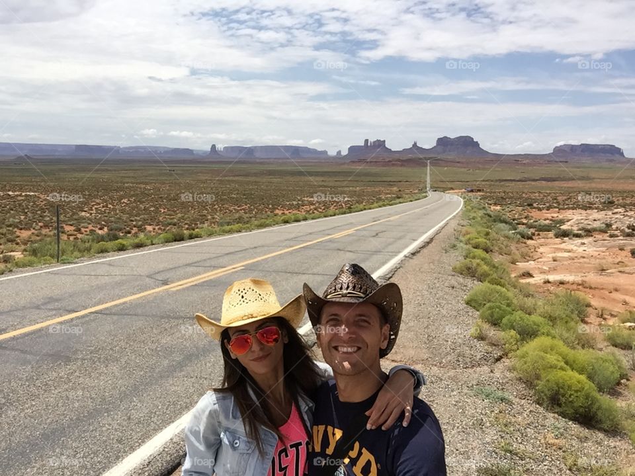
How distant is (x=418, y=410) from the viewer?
2.04 meters

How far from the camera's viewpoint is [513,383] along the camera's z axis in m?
5.64

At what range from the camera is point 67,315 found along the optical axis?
7.18m

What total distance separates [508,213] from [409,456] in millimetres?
50509

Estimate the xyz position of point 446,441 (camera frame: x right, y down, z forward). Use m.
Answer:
(1.05, 1.65, 4.19)

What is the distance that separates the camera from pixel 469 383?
549 cm

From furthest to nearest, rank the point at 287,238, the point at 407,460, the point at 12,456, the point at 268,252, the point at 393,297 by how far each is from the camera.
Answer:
the point at 287,238
the point at 268,252
the point at 12,456
the point at 393,297
the point at 407,460

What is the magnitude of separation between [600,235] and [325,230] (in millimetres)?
19639

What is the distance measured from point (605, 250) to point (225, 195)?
164 feet

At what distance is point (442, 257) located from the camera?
14.5 m

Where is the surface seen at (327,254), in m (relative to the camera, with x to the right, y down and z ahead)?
(0.26, 0.45, 13.95)

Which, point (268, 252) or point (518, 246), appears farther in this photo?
point (518, 246)

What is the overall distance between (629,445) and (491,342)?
7.08ft

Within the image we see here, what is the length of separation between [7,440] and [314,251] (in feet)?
35.8

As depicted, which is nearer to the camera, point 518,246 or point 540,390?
point 540,390

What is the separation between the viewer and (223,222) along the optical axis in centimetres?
3136

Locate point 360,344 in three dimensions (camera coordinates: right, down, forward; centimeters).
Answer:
(18, 45, 218)

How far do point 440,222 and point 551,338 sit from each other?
63.3 ft

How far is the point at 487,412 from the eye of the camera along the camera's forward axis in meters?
4.78

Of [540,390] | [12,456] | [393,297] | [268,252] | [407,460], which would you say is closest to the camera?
[407,460]

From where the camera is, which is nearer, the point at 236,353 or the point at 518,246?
the point at 236,353

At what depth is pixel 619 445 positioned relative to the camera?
16.2 feet

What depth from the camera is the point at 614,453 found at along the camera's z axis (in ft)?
15.2
